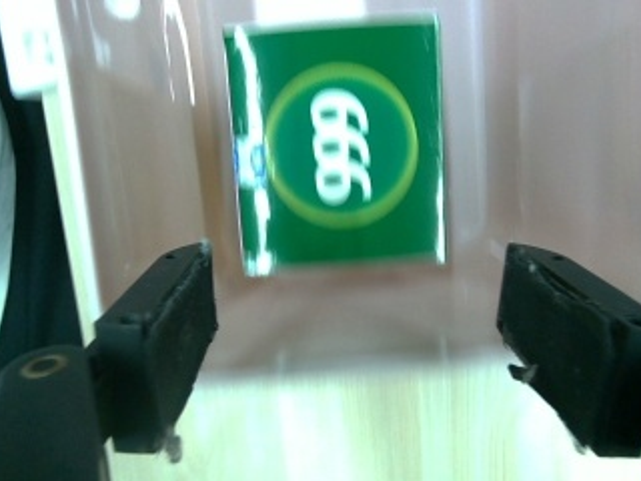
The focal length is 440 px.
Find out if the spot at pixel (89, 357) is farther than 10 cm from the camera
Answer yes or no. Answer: no
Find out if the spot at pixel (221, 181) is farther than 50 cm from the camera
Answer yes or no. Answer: no
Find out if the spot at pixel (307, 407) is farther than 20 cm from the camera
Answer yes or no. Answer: yes
